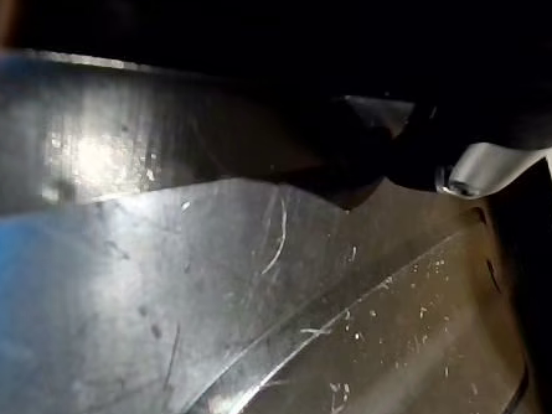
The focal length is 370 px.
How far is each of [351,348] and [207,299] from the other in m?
0.05

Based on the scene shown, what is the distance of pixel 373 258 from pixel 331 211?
0.91 inches

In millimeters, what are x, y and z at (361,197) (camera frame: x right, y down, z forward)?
(27, -3, 116)

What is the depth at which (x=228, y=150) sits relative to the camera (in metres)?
0.09

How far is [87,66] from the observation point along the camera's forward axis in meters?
0.07

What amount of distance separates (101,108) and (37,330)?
1.56 inches

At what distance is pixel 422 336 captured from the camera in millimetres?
127

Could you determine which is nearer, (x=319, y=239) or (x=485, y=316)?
(x=319, y=239)

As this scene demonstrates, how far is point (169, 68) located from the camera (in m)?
0.08

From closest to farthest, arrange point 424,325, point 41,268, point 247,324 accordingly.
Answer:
point 41,268
point 247,324
point 424,325

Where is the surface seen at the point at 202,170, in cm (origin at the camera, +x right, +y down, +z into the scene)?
(-1.6, -0.8, 8.4)

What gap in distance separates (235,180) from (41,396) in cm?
5.5

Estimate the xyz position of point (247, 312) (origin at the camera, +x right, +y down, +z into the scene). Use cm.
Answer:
(-0.6, 2.5, 8.8)

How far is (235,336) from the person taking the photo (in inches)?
3.34

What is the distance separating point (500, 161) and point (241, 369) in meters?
0.09

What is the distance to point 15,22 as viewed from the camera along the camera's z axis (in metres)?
0.06

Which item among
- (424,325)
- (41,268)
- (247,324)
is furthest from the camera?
(424,325)

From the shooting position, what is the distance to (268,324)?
0.296 ft

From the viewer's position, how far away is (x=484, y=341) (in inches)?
6.18

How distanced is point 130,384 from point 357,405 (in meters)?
0.07

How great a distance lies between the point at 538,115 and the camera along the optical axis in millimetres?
76

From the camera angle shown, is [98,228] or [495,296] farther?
[495,296]
